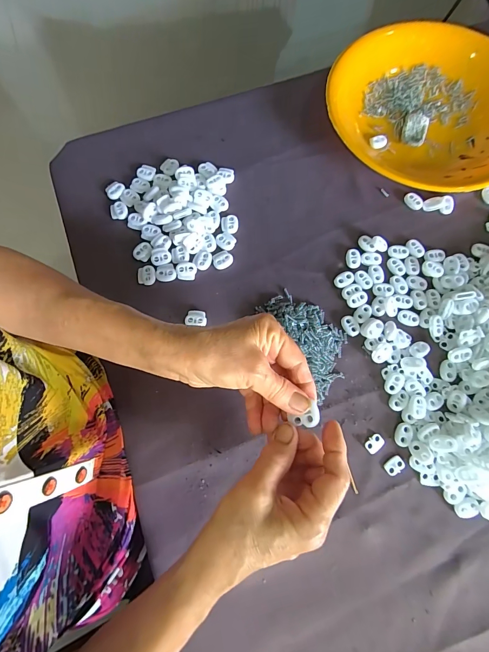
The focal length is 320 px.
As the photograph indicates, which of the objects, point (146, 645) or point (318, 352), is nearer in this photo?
point (146, 645)

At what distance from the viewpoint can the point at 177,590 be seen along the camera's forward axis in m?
0.206

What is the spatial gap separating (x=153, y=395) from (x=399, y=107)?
1.523 ft

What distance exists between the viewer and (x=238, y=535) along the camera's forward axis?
20.1 centimetres

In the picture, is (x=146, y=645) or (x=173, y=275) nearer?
(x=146, y=645)

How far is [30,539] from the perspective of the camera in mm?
205

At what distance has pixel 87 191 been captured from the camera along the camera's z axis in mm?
386

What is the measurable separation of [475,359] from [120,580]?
407 millimetres

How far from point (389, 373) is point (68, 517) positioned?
0.305 metres

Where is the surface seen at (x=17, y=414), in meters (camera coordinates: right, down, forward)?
(-0.155, 0.061, 0.218)

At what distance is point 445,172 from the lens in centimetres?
38.2

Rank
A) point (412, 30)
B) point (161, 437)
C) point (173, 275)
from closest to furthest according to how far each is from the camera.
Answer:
point (161, 437) < point (173, 275) < point (412, 30)

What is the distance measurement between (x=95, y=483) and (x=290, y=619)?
20.2 cm

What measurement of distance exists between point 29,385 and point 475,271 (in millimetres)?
441

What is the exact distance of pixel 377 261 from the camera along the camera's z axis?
0.355 metres

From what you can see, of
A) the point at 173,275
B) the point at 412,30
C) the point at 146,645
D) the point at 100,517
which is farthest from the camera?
the point at 412,30

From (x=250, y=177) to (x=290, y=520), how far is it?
359 millimetres

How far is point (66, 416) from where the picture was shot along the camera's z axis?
268 mm

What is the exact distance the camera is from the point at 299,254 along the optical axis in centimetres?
36.3

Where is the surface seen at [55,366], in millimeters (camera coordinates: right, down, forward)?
(-168, 36, 285)

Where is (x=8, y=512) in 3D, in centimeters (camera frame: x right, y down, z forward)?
(-13.7, 10.8, 18.6)

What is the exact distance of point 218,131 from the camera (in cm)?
40.5

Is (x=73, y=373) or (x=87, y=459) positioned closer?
(x=87, y=459)
